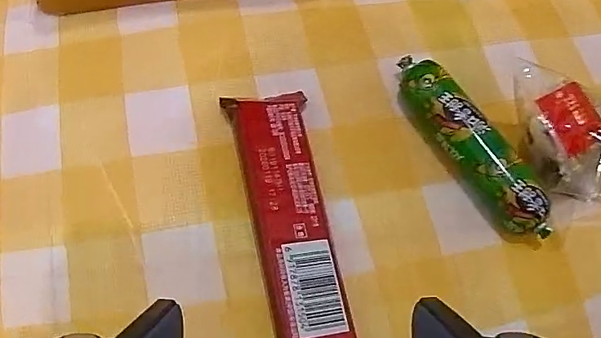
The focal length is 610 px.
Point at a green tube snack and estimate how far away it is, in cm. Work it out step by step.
Position in the image: (474, 148)
Endpoints: (450, 166), (496, 130)
Apparent size = √((496 − 450)² + (166 − 130)²) = 58 px
Physical size ≈ 2.4 cm
Depth = focal length × physical size / apparent size = 610 × 2.4 / 58 = 25.2 cm
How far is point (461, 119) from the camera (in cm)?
24.1
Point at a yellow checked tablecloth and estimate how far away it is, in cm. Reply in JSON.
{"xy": [8, 112], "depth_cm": 24.5}
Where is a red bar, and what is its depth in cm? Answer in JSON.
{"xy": [298, 234], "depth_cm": 21.9}
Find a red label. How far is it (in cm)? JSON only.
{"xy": [567, 136], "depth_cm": 22.1}
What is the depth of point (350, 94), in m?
0.27
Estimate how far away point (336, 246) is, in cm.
23.5
